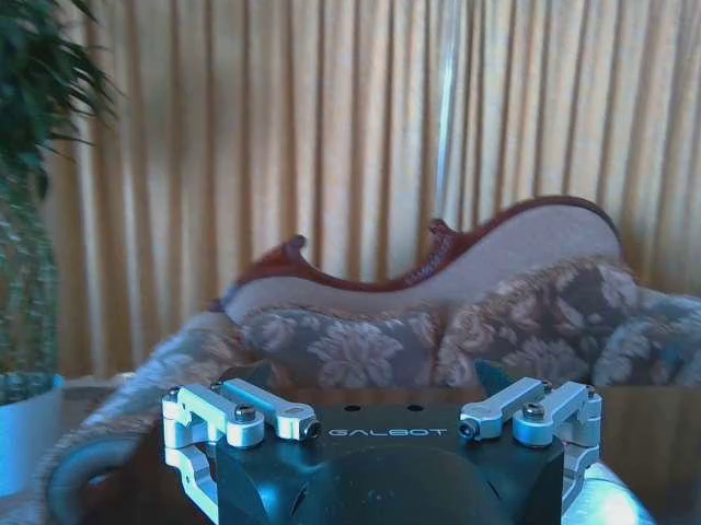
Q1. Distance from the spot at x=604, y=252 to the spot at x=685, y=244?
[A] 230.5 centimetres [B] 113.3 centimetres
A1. [B]

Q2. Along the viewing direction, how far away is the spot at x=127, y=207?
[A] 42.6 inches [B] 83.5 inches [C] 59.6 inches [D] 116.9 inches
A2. [B]

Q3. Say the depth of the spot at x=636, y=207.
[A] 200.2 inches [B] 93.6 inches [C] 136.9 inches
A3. [B]

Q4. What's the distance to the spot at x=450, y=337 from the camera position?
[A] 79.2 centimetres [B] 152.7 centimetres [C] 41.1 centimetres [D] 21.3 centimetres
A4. [B]

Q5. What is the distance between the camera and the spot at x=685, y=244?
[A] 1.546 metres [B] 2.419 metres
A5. [B]

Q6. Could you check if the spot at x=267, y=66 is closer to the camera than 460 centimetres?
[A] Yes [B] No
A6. [A]

